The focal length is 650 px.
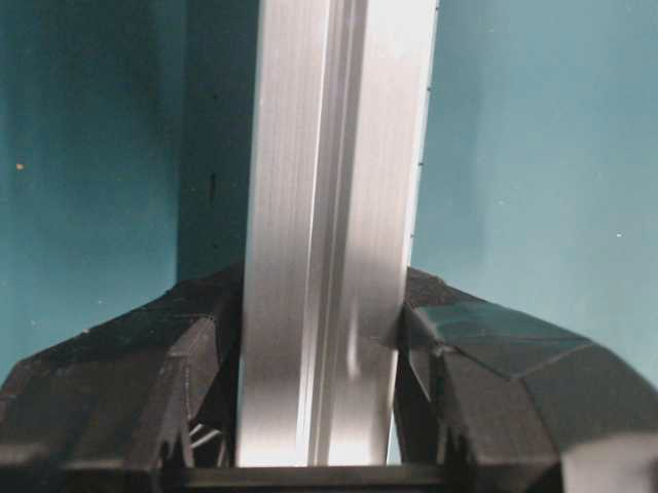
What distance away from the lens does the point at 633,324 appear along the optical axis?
0.189m

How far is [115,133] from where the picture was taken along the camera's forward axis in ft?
0.568

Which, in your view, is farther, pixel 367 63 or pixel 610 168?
pixel 610 168

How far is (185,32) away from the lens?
169 millimetres

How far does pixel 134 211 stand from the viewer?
0.582ft

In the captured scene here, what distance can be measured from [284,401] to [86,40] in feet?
0.354

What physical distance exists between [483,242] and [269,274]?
84mm

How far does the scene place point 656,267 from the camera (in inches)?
7.31

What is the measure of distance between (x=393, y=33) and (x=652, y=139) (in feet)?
0.337

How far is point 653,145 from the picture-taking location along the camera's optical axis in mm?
179

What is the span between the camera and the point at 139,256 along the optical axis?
0.180 m

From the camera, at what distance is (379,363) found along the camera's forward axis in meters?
0.123

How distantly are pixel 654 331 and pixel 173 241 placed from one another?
0.461 feet

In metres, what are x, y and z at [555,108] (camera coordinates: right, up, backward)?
(0.064, 0.036, -0.176)

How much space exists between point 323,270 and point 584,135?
0.097 metres

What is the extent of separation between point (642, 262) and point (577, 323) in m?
0.025

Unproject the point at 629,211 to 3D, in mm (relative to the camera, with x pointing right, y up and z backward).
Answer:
(88, 9, -182)

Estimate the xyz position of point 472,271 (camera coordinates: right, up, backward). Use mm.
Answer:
(44, -8, -184)

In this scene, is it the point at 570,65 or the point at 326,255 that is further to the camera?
the point at 570,65

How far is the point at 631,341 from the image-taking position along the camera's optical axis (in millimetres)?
190

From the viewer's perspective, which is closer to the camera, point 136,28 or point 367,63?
point 367,63
